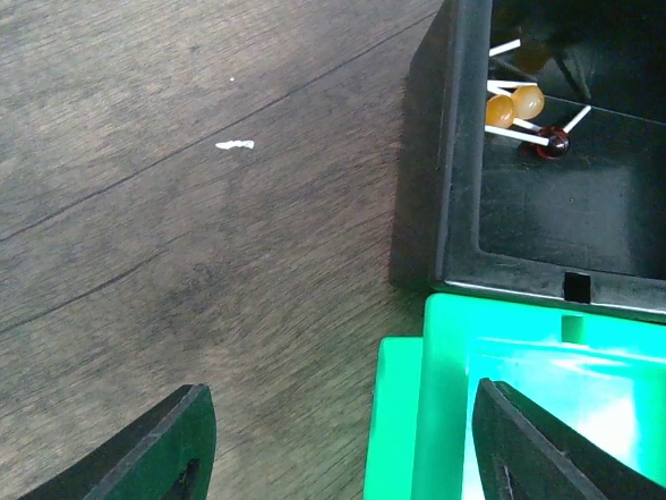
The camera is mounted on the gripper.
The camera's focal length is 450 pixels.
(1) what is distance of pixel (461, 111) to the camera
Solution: The distance between the lens and pixel (461, 111) is 10.6 cm.
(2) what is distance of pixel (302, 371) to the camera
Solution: The distance between the lens and pixel (302, 371) is 16.9 cm.
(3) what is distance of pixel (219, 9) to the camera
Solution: The distance between the lens and pixel (219, 9) is 18.9 cm.
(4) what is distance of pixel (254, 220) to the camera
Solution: The distance between the lens and pixel (254, 220) is 17.6 cm.
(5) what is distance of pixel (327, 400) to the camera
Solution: The distance between the lens and pixel (327, 400) is 16.8 cm.
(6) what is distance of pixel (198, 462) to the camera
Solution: The distance between the lens and pixel (198, 462) is 8.5 cm.
